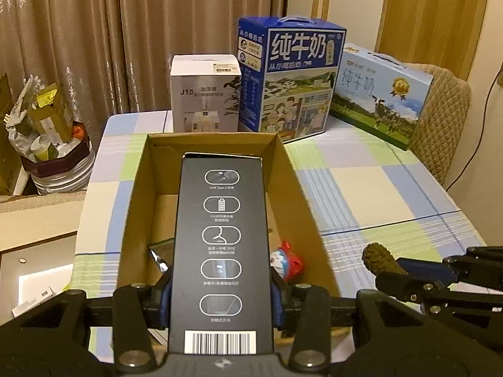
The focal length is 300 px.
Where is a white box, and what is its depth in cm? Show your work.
Pixel: (205, 82)
Edge pixels: (170, 93), (239, 92)
Size in pixels = √((239 − 170)² + (93 − 92)²) = 69 px
True size ≈ 13.1 cm
Distance from the camera = focal length × true size / size in pixels = 300 × 13.1 / 69 = 57.0 cm
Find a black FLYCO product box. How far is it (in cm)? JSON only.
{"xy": [220, 299], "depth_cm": 11.2}
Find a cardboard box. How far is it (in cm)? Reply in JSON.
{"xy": [381, 95], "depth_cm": 66.6}
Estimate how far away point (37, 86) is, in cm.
105.7
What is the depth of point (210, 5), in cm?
128.0
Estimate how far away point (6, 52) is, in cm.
117.5
